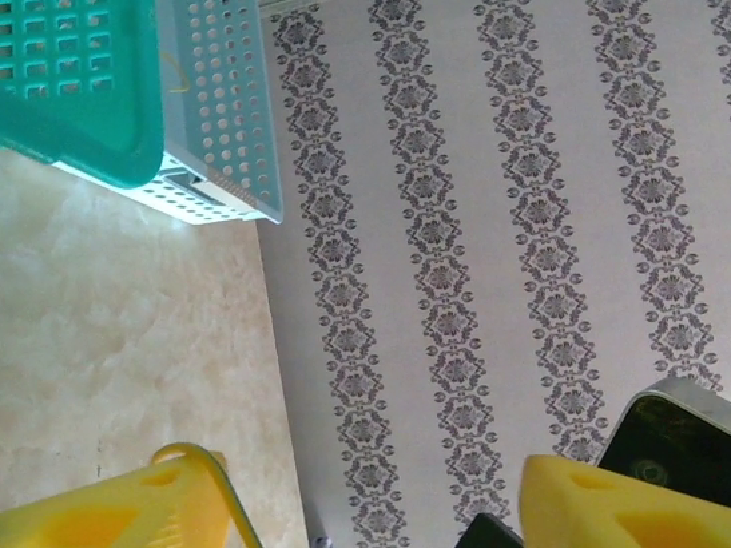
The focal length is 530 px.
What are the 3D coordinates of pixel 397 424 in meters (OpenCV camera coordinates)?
(0.042, 0.194, 0.674)

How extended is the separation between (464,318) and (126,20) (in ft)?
1.704

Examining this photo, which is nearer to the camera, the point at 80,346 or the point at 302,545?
the point at 80,346

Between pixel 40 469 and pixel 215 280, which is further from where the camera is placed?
pixel 215 280

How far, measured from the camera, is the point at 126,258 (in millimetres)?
367

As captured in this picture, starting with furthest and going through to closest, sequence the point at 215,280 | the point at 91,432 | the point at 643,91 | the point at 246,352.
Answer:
the point at 643,91 → the point at 246,352 → the point at 215,280 → the point at 91,432

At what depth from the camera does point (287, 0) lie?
2.327ft

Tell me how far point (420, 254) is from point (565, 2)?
14.30 inches

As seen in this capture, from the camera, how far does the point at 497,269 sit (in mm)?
661

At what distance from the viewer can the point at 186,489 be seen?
0.249ft

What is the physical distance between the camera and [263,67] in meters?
0.481

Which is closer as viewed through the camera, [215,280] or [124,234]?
[124,234]

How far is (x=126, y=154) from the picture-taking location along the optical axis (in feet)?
0.679

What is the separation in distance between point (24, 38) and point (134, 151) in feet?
0.250

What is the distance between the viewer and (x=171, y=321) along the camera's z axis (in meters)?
0.409

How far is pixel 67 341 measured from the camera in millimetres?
297

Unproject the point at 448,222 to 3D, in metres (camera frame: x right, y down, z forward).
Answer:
(0.106, -0.065, 0.675)

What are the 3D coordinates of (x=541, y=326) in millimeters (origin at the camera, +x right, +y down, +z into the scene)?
(219, 66, 649)

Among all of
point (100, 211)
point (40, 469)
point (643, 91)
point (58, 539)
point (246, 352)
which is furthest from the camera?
point (643, 91)

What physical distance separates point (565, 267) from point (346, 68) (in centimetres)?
38.5

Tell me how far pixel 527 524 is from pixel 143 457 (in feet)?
1.038

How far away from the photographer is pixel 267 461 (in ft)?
1.765

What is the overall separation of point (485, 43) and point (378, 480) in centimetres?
57.8
